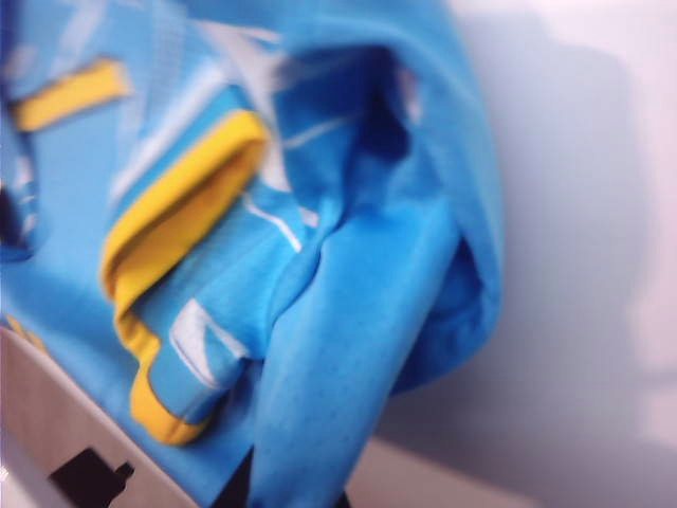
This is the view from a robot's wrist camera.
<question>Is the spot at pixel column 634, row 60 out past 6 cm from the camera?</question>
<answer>yes</answer>
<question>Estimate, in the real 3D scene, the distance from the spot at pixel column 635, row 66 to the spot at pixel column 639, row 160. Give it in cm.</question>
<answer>~1.9 cm</answer>
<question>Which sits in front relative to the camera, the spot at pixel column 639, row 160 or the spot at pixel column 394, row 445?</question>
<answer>the spot at pixel column 639, row 160</answer>
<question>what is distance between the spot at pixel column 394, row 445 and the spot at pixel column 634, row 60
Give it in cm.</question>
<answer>~12.0 cm</answer>
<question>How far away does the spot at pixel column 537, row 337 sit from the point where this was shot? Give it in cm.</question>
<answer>~11.9 cm</answer>
